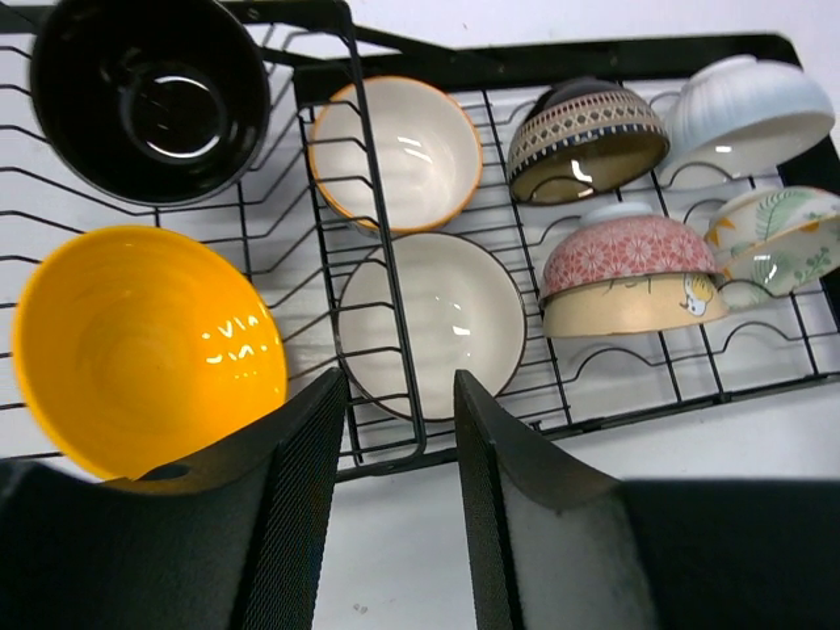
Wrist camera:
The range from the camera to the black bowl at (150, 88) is 11.5 inches.
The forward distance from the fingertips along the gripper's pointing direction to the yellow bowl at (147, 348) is 2.7 inches.
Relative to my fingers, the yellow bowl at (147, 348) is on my left.
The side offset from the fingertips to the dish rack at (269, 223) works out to 4.4 inches to the left.
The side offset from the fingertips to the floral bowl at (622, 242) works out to 4.9 inches to the right.
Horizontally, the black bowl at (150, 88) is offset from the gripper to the left.
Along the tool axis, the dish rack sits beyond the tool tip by 8.8 inches.
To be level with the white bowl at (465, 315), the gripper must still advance 5.5 inches.
